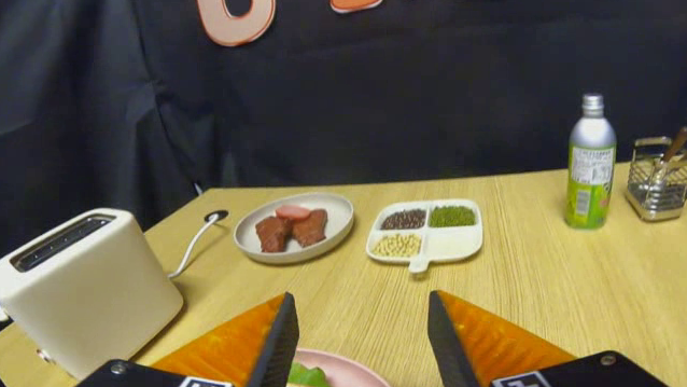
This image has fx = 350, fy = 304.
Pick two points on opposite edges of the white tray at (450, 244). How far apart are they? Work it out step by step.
Physical size ≈ 16.0 cm
Edges: (367, 240), (483, 233)
Size in the image = sqrt((483 - 367)^2 + (240 - 233)^2) = 116 px
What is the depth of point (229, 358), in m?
0.088
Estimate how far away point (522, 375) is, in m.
0.067
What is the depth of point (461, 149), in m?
0.733
